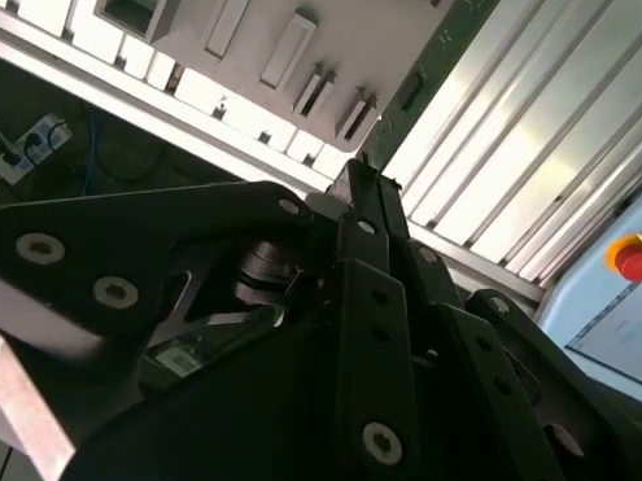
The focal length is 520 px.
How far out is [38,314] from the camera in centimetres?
6.9

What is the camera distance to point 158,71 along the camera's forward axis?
38.1 cm

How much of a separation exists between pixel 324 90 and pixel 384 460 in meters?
0.317

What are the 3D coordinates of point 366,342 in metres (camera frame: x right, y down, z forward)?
(0.007, 0.016, 0.083)

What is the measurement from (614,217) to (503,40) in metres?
0.182

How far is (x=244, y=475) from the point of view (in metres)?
0.062

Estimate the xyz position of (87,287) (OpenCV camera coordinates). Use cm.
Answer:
(-3.3, 0.7, 7.3)

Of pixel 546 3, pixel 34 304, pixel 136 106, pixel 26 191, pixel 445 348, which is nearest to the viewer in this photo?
pixel 34 304

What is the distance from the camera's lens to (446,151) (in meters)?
0.405

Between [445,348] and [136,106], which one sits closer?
[445,348]

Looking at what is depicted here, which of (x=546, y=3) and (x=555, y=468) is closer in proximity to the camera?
(x=555, y=468)

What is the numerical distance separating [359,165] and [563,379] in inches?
3.48

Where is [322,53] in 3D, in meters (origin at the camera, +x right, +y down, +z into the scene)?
(0.001, -0.133, 0.361)

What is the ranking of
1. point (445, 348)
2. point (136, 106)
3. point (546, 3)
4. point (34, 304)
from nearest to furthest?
point (34, 304)
point (445, 348)
point (546, 3)
point (136, 106)

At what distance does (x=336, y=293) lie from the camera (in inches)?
3.78

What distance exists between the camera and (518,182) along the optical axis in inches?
16.41

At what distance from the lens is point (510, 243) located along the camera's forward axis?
44.9 centimetres

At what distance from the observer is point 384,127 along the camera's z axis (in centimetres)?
16.8

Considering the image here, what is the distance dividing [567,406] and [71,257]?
9.5cm

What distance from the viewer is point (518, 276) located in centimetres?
46.9

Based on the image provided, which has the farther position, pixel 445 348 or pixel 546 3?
pixel 546 3

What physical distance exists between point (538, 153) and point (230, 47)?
0.251m

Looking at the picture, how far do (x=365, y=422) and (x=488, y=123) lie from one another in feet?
1.194
